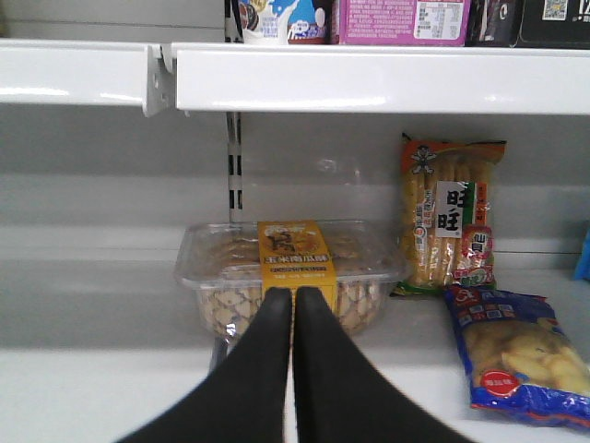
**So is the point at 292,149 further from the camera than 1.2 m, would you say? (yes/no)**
No.

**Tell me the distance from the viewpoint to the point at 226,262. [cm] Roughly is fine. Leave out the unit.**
47

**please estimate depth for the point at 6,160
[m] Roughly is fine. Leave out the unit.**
0.62

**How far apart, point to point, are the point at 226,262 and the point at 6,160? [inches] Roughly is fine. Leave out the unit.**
15

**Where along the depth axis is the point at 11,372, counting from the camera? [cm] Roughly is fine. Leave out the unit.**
44

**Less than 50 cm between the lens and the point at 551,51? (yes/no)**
Yes.

